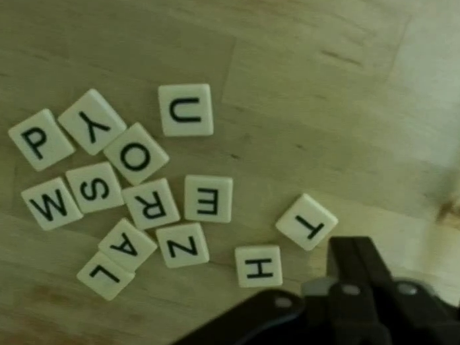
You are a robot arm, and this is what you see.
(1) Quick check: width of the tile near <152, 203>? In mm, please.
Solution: 19 mm
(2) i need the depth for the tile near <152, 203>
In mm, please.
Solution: 193 mm
